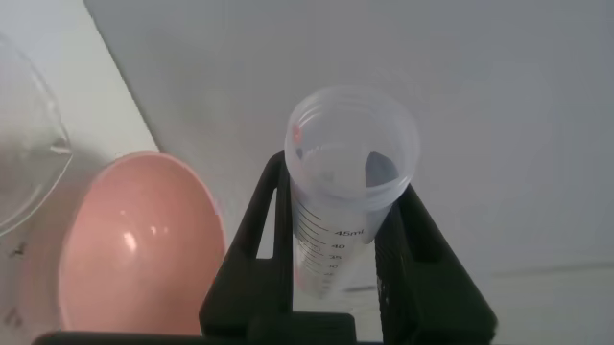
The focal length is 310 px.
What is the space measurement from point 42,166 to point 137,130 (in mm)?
100

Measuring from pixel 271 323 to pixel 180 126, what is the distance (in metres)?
0.287

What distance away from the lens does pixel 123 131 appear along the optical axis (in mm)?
285

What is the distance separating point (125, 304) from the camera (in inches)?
9.32

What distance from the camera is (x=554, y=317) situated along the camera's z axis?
360mm

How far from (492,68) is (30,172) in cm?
34.8

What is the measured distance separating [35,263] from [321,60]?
0.237 m

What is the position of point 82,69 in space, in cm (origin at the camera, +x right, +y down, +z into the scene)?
(-18.4, -8.9, 25.6)

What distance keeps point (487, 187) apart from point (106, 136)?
352mm

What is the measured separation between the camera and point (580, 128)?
263mm

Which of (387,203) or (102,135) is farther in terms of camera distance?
(102,135)

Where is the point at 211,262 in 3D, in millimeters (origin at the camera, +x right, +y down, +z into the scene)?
(-83, 77, 276)

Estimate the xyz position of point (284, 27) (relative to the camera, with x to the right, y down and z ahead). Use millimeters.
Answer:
(-17, -123, 257)

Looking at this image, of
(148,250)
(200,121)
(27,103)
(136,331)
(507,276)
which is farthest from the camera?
(507,276)

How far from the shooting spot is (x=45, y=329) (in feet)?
0.495

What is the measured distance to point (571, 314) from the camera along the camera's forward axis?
1.167ft

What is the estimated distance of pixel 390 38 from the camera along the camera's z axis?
251 mm

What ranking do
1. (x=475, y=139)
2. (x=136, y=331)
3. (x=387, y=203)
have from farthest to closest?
(x=475, y=139)
(x=136, y=331)
(x=387, y=203)

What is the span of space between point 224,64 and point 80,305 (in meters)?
0.215

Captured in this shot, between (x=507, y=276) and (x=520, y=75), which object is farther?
(x=507, y=276)

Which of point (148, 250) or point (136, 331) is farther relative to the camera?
point (148, 250)

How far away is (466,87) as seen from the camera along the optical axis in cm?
26.0

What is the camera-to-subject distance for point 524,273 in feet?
1.108
